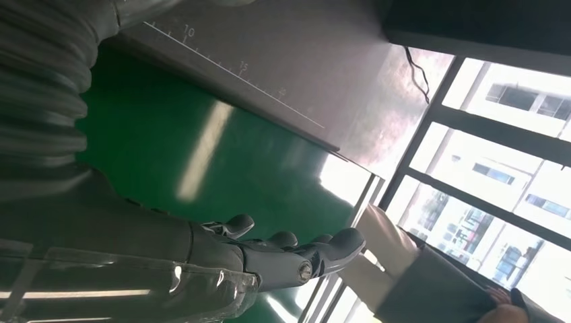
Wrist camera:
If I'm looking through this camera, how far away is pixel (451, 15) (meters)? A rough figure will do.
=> The depth is 0.28 m.
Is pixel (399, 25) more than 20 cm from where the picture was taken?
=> yes
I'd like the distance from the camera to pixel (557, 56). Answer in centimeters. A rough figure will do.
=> Approximately 23 cm.
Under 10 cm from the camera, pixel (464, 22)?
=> no
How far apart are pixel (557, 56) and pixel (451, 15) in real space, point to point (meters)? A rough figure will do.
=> My estimate is 0.09 m.
